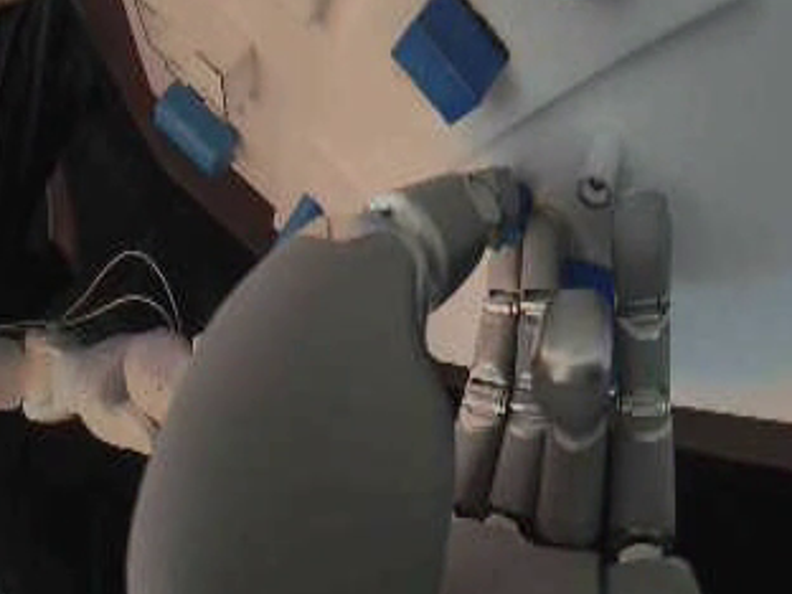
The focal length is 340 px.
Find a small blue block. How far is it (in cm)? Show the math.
Pixel: (448, 49)
Edge pixels: (417, 16), (484, 92)
Size in pixels = sqrt((484 - 417)^2 + (92 - 16)^2) = 101 px
Real size: about 2.1 cm
Distance from the camera = focal length * real size / size in pixels = 340 * 2.1 / 101 = 7.1 cm
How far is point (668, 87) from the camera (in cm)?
6.1
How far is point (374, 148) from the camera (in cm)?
14.7
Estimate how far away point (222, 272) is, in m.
0.61
